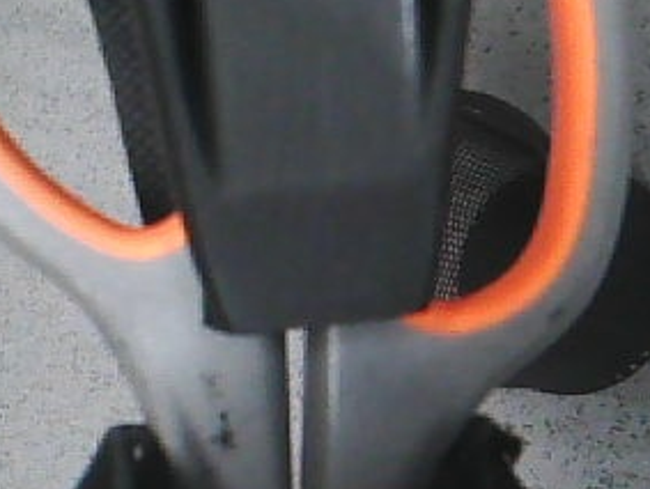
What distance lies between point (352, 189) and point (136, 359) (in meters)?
0.028

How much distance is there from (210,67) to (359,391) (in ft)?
0.115

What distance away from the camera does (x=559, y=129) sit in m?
0.109

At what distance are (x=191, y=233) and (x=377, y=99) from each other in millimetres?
19

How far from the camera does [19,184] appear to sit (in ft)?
0.331

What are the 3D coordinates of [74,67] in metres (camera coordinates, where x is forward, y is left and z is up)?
(0.570, 0.127, 0.090)

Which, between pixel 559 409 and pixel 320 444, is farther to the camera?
pixel 559 409

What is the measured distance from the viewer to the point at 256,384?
10.6 cm

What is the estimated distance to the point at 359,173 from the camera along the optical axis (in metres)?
0.090

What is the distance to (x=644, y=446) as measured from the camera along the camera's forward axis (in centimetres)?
38.2

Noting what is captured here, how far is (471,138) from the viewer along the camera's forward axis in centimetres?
34.3

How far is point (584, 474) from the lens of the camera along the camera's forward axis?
0.392m

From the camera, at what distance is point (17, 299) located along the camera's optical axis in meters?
0.566

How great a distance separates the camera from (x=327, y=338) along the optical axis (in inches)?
4.08

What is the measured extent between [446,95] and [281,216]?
0.054ft

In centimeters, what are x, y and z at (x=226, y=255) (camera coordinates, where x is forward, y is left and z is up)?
(9.2, 0.8, -0.1)

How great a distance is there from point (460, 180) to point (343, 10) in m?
0.269

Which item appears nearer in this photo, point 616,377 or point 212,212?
point 212,212

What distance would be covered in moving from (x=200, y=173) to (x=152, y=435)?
0.032 metres

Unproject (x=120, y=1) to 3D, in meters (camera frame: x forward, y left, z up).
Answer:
(0.107, 0.019, 0.023)

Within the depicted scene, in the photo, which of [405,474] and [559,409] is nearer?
[405,474]
